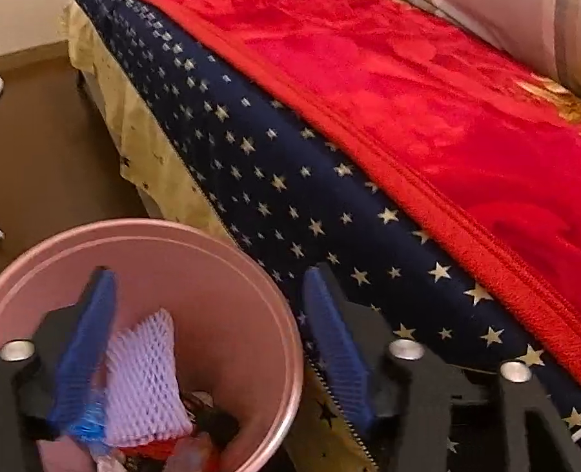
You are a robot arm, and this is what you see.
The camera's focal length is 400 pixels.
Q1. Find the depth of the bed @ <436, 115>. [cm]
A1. About 24.1 cm

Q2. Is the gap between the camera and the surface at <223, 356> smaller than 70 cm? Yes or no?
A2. Yes

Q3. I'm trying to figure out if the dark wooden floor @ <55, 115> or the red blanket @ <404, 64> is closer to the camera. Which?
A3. The red blanket

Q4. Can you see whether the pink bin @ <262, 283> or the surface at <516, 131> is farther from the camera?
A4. The pink bin @ <262, 283>

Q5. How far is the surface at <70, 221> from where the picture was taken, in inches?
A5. About 30.2 in

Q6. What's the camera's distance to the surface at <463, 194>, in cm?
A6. About 19.1 cm

